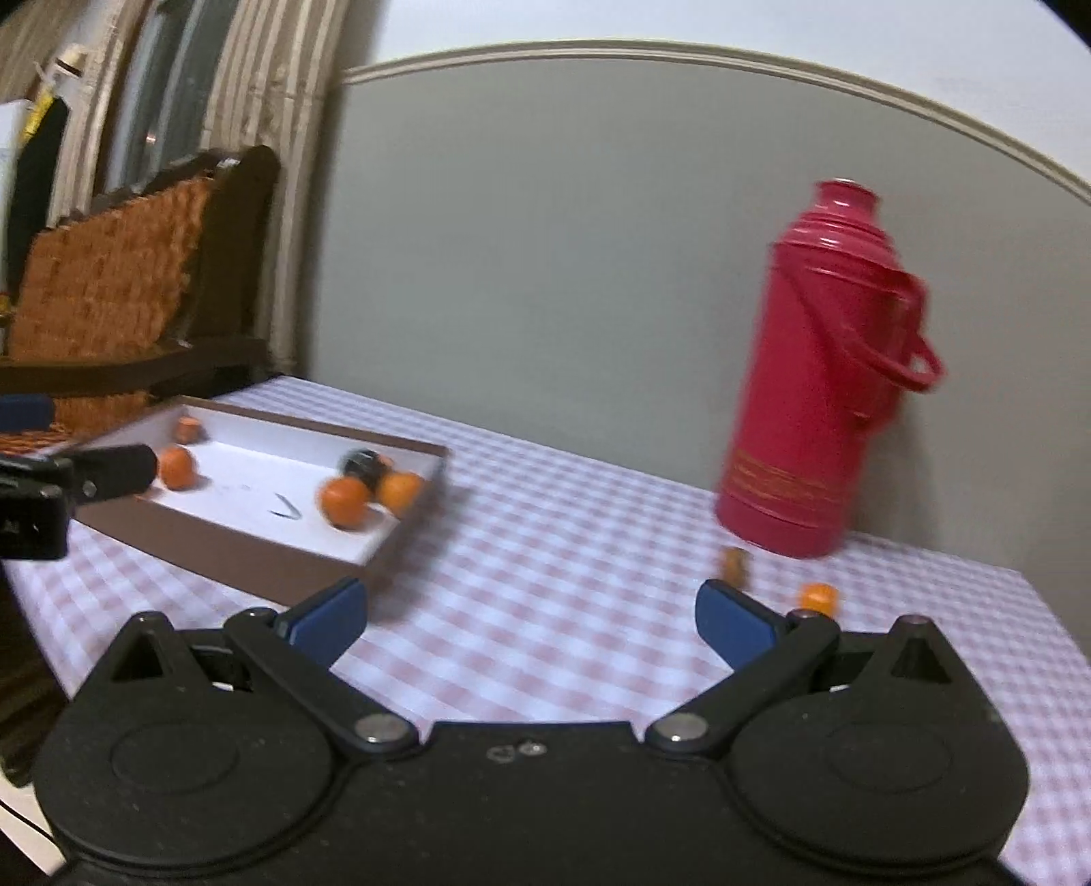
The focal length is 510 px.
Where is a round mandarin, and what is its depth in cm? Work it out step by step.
Pixel: (342, 496)
Endpoints: (344, 476), (344, 529)
Span in the image = 529 − 476 = 53 px
Actual span ≈ 4.1 cm
Distance from the camera = focal length × actual span / span in the image = 510 × 4.1 / 53 = 39.5 cm
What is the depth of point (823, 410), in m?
0.404
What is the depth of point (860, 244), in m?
0.358
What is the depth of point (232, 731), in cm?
4.8
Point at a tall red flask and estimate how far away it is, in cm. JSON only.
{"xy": [797, 401], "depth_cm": 41.7}
